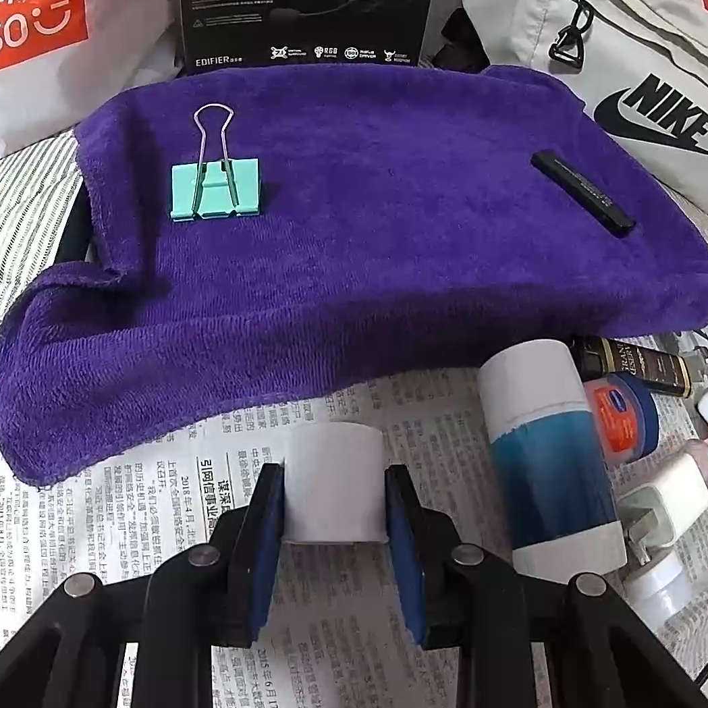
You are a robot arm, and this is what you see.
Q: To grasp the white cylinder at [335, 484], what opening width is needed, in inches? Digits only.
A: 1.0
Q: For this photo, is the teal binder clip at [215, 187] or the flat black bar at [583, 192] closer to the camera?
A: teal binder clip
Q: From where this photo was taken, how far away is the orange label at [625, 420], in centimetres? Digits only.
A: 12.4
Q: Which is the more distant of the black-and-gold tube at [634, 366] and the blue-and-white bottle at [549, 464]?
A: black-and-gold tube
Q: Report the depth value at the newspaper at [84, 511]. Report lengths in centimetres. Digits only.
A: 11.6
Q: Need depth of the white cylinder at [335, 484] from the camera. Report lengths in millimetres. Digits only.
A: 105
